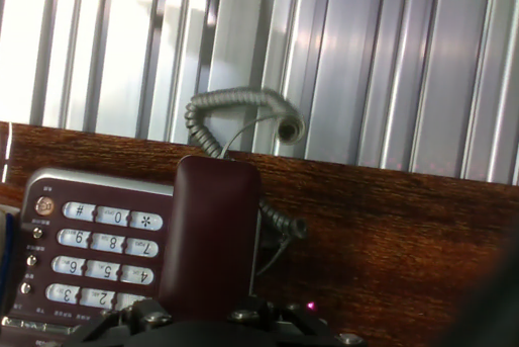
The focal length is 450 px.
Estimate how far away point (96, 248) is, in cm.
30.9
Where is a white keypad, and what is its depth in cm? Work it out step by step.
Pixel: (142, 248)
Edge pixels: (127, 246), (158, 249)
Size in the image = √((158 - 127)² + (249 - 246)²) = 31 px
Actual size ≈ 2.1 cm
Distance = focal length × actual size / size in the image = 450 × 2.1 / 31 = 30.5 cm
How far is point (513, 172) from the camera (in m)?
0.336
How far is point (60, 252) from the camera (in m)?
0.308
